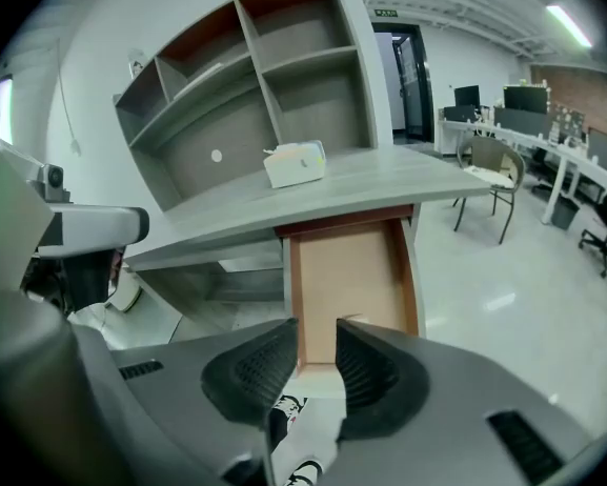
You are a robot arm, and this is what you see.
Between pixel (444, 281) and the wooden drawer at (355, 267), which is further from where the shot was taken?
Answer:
Pixel (444, 281) is farther.
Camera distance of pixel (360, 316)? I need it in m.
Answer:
0.231 metres or so.
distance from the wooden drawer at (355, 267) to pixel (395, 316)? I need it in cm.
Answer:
Looks like 10.3 centimetres.
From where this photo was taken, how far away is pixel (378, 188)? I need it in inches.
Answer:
I'd estimate 6.3 inches.
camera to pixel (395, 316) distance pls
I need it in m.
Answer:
Depth: 0.215 metres.
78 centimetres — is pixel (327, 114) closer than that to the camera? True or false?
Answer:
True.
